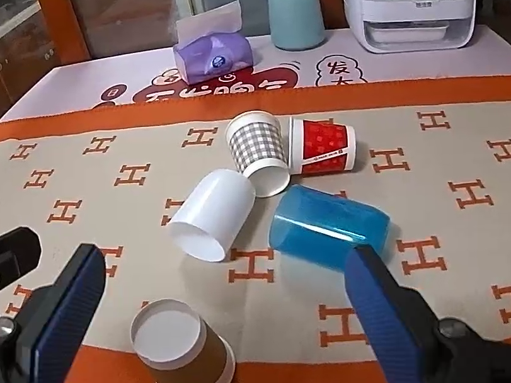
If the brown-and-white paper cup located at (190, 361) slid into the blue cup located at (316, 228), which way would the blue cup located at (316, 228) get knocked from the camera's view, left or right?
right
If the blue cup located at (316, 228) drifted to the left in the image and the brown-and-white paper cup located at (190, 361) didn't move, would the two get closer horizontally?
yes
To slide the white cup located at (215, 211) away from the red cup located at (323, 148), which way should I push it, left or right, from the camera's view?
left
